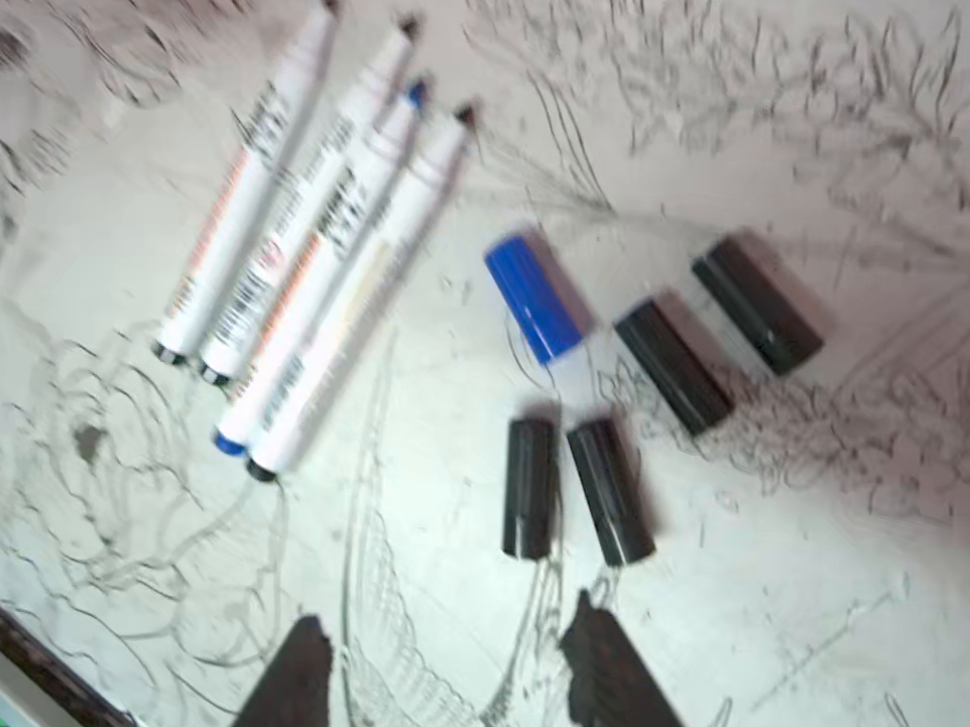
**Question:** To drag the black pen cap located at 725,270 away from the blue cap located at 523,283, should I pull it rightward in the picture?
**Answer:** Yes.

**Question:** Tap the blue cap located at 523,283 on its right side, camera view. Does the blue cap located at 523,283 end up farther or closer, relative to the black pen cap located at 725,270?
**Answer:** Farther.

